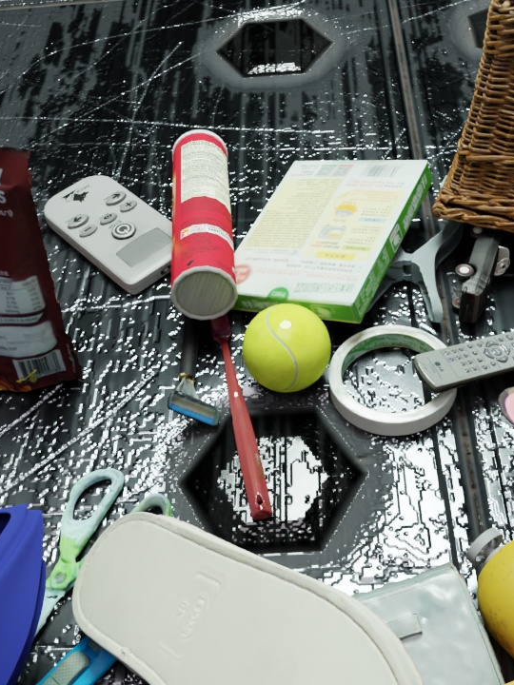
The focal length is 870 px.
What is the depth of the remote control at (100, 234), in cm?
78.1
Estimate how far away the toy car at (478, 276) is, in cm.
69.3
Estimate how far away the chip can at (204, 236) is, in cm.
73.3
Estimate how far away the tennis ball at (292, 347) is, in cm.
64.2
